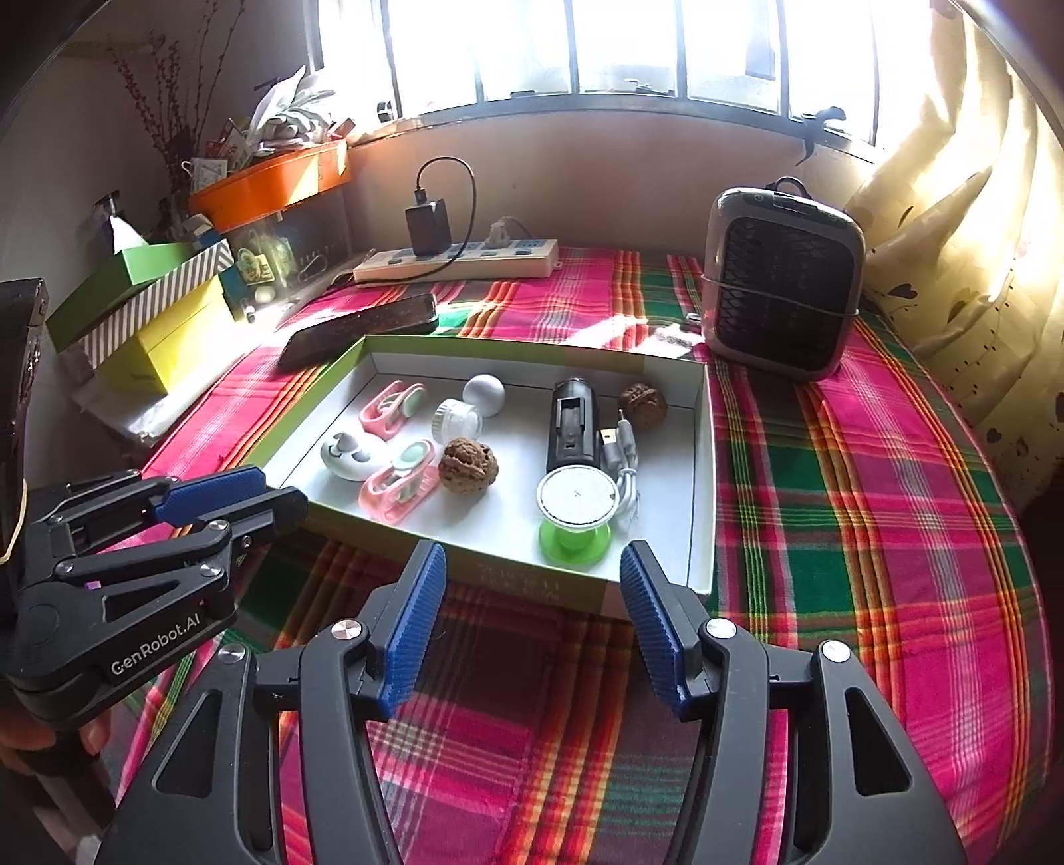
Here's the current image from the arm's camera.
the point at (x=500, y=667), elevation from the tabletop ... 0.000m.
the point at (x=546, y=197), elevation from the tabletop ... 0.064m.
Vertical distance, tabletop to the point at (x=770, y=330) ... 0.040m.
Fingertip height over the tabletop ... 0.049m.
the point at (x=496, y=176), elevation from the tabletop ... 0.098m.
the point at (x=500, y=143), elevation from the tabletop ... 0.149m.
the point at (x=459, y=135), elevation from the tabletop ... 0.171m.
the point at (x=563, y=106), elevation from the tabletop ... 0.200m.
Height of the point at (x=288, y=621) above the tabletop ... 0.000m.
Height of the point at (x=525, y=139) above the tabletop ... 0.153m.
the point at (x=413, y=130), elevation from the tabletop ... 0.193m.
